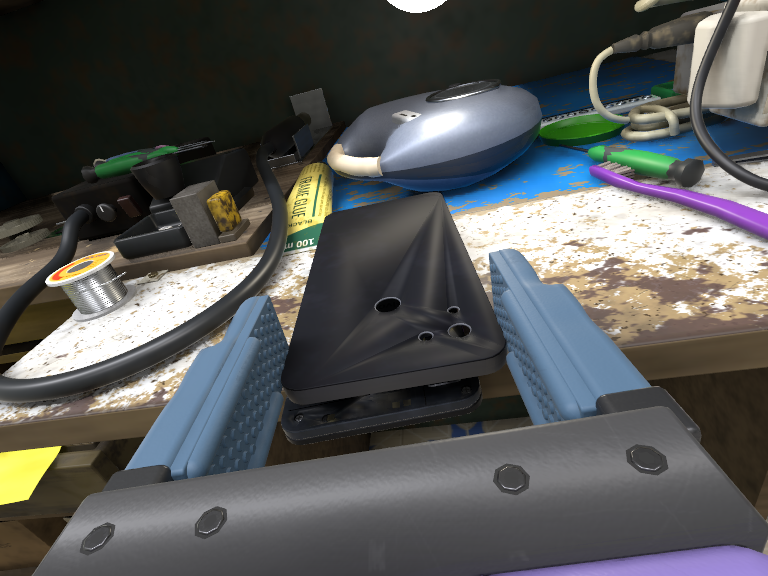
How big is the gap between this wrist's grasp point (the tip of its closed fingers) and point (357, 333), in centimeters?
1.5

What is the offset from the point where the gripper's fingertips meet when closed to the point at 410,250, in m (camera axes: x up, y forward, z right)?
(0.026, 0.055, 0.013)

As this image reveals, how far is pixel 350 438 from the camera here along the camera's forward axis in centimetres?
96.9

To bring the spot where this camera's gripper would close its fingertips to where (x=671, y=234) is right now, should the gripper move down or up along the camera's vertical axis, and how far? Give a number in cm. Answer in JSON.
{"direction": "up", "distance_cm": 3.4}

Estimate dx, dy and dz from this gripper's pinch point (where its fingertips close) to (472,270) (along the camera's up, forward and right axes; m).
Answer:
(0.014, 0.027, 0.038)

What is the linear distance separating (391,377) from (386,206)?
0.157 meters

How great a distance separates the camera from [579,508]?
5.2 centimetres

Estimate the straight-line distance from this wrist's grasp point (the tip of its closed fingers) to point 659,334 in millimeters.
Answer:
103

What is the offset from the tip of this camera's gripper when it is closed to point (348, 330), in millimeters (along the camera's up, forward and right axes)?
(-9, 7, -14)

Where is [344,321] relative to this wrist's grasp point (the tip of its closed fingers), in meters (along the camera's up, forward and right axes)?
(-0.006, 0.013, -0.016)

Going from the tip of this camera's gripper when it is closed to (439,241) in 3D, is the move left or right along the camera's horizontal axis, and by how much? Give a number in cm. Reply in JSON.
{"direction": "right", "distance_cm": 2.8}

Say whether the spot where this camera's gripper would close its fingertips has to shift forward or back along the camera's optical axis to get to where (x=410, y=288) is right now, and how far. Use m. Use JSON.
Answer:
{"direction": "forward", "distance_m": 0.024}

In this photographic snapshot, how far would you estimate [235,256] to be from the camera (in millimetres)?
324

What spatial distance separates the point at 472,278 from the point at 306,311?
72 mm

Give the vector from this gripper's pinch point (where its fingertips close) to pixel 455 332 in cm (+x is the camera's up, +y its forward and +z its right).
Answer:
(-1.2, 2.1, 3.0)

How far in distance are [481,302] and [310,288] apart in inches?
3.17

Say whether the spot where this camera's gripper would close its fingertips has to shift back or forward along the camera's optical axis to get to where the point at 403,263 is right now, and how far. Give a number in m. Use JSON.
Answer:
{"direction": "forward", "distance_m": 0.045}

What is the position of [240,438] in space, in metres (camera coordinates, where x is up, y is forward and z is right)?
(-0.040, 0.110, -0.038)

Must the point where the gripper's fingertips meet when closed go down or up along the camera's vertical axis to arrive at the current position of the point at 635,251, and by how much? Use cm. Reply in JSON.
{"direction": "up", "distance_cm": 2.5}

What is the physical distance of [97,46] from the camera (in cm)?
68.6
